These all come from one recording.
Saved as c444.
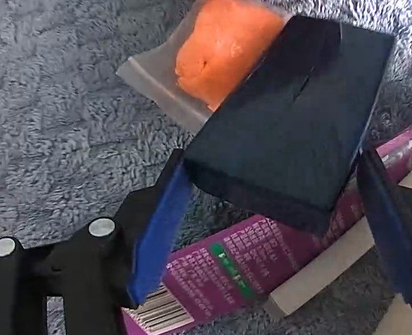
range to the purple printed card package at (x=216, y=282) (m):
0.148
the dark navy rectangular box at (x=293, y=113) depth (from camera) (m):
0.107
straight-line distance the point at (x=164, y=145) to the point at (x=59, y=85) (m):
0.063
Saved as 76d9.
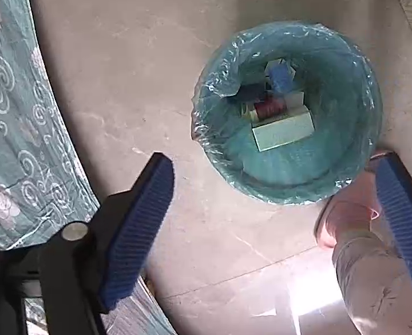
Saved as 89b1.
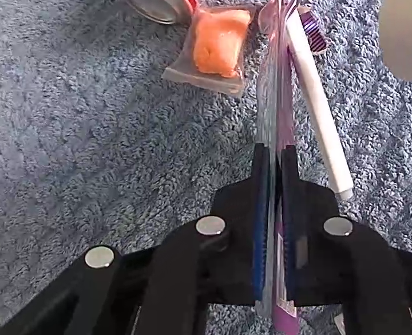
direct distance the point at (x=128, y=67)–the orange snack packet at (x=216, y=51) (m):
0.080
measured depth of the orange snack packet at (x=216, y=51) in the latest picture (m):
0.232
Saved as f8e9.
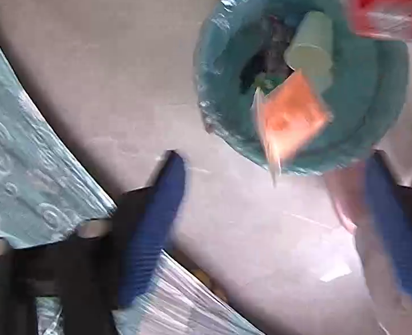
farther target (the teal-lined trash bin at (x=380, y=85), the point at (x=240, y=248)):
point at (x=240, y=248)
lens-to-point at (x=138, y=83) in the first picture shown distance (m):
0.160
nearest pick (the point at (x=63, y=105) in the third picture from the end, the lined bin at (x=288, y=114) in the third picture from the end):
lined bin at (x=288, y=114) in the third picture from the end
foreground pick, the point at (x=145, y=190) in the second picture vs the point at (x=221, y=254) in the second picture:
point at (x=145, y=190) in the second picture
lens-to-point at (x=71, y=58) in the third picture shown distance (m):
0.289
